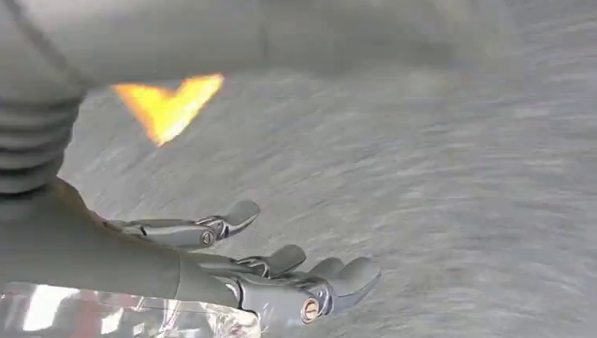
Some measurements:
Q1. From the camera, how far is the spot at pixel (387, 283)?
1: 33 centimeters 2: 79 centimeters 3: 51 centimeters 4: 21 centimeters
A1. 2

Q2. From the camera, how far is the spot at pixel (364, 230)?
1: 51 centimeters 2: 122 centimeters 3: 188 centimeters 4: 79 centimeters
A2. 4

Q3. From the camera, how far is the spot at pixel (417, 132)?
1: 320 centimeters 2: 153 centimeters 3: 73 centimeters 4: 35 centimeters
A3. 3

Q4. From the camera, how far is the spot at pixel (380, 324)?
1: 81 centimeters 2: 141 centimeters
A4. 1

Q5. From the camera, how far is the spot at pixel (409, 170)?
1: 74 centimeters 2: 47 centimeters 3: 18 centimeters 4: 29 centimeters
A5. 1

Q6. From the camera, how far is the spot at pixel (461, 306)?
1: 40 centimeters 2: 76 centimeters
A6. 2

